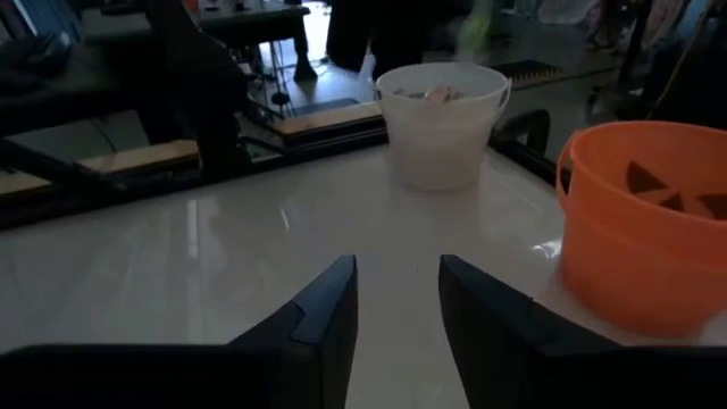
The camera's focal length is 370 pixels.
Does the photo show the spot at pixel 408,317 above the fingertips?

No.

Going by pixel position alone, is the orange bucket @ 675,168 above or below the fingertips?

Above.

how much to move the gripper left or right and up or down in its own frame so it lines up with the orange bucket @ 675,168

Right 9.7 in and down 0.9 in.

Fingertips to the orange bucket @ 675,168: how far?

12.6 in.

